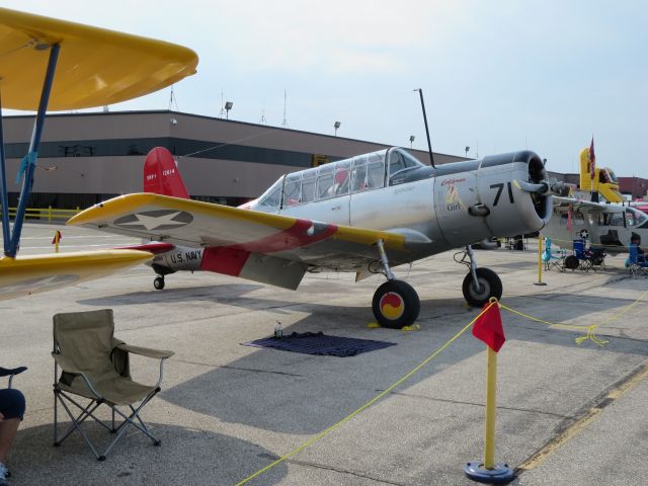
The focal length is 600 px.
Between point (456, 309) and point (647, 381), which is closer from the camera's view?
point (647, 381)

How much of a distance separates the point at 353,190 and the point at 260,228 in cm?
301

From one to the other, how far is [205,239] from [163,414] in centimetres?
348

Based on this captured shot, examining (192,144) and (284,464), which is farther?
(192,144)

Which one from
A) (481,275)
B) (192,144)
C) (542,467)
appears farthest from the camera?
(192,144)

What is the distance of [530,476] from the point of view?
349 centimetres

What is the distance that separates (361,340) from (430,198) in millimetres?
2826

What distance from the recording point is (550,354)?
22.2ft

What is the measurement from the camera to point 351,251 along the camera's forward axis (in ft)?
29.8

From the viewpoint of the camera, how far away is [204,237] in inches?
301

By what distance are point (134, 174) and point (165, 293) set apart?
105 ft

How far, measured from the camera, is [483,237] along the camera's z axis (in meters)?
9.43

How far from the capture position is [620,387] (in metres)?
5.46

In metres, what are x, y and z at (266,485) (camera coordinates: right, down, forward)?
(-0.32, 1.37, 3.38)

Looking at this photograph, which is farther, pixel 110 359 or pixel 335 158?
pixel 335 158

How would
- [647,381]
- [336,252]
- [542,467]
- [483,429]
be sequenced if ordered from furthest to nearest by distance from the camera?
[336,252], [647,381], [483,429], [542,467]

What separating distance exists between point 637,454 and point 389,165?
6.57 metres

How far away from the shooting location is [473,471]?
3479 millimetres

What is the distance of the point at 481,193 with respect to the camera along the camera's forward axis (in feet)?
29.4

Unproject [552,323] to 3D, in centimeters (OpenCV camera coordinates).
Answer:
(341, 120, 892)

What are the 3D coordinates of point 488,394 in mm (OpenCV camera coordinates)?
(984, 905, 3572)

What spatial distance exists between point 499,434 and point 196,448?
207 cm

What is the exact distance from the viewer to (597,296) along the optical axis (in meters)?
12.7
